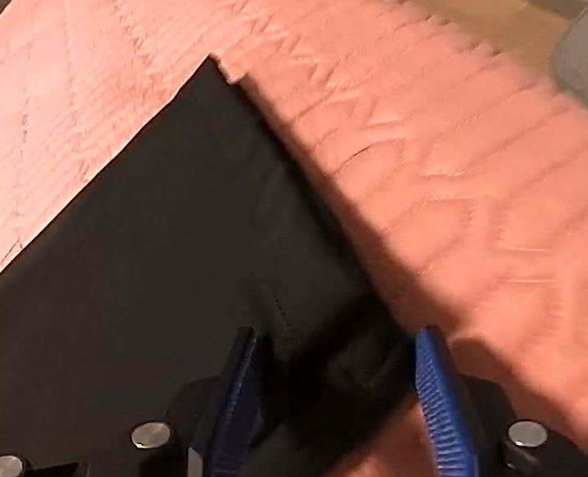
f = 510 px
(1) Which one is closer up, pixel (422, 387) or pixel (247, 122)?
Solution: Pixel (422, 387).
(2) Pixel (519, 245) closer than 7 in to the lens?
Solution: Yes.
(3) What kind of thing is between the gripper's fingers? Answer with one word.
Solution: Fabric
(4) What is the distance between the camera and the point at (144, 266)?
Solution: 7.3 in.
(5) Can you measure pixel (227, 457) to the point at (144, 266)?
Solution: 4.5 in.
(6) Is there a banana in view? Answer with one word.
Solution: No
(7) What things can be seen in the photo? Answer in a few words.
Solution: Black cloth, pink quilted cover, blue-padded gripper fingers
